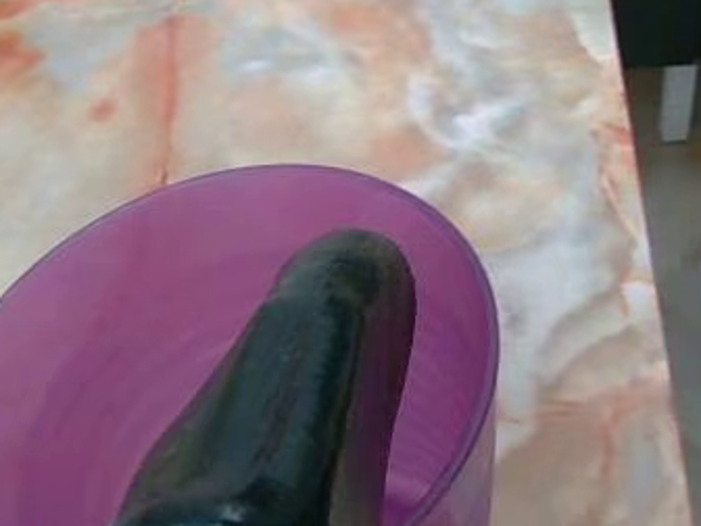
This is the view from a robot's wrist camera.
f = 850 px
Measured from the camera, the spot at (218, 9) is 346 millimetres away.
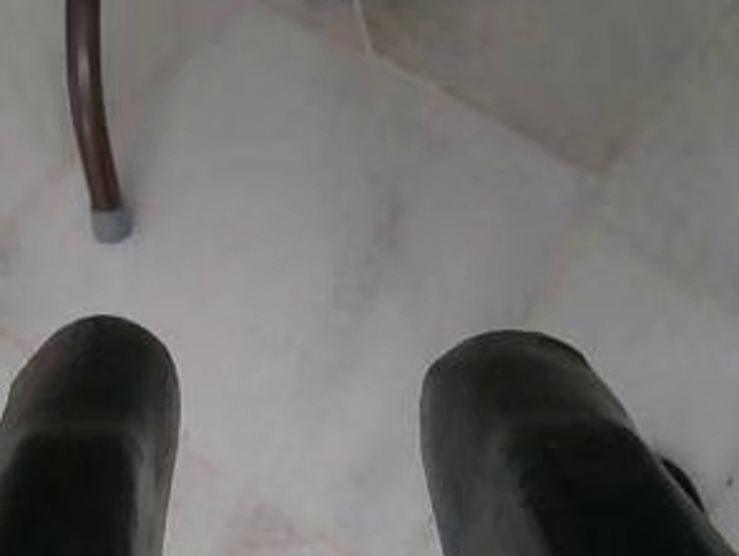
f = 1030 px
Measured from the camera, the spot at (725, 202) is 647 millimetres away.
